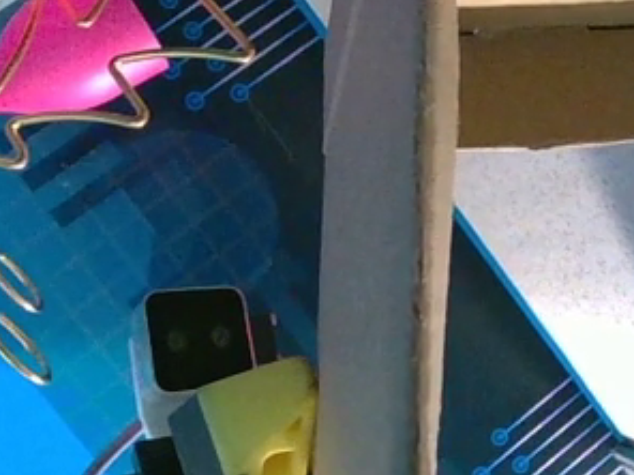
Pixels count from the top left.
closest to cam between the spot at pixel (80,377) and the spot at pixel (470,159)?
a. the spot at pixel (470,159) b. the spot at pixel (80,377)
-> a. the spot at pixel (470,159)
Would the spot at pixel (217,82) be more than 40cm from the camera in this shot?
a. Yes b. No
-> a. Yes
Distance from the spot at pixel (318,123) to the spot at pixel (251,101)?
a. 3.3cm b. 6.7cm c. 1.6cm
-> b. 6.7cm
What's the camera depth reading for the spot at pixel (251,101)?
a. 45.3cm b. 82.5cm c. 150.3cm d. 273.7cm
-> b. 82.5cm
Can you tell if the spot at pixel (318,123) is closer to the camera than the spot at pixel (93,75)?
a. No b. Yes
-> a. No
